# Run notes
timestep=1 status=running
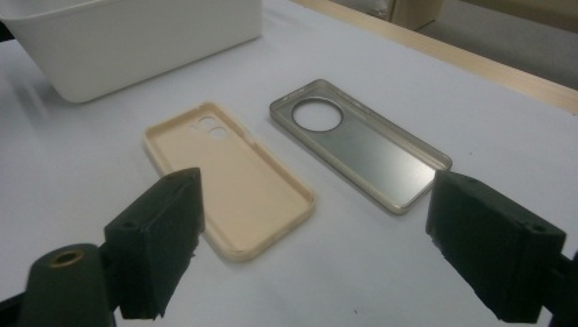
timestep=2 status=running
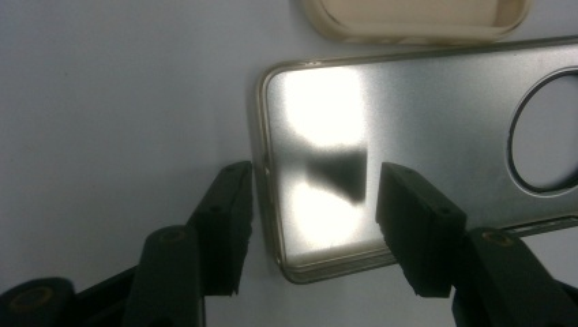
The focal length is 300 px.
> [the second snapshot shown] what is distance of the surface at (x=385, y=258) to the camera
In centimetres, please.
around 12.6 cm
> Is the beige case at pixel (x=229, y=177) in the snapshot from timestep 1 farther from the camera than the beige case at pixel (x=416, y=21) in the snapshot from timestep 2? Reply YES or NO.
YES
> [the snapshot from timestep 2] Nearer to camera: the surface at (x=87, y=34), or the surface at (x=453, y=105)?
the surface at (x=87, y=34)
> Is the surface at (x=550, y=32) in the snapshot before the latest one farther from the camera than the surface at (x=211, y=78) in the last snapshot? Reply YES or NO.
YES
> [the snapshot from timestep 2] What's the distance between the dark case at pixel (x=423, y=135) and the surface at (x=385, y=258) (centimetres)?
around 5.4 cm
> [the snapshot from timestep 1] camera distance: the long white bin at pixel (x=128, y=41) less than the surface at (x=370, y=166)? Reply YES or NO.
NO
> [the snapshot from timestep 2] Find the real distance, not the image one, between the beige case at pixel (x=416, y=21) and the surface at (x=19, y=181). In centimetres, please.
around 14.4 cm
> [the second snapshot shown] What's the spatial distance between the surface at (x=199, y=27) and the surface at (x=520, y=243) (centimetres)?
around 10.2 cm
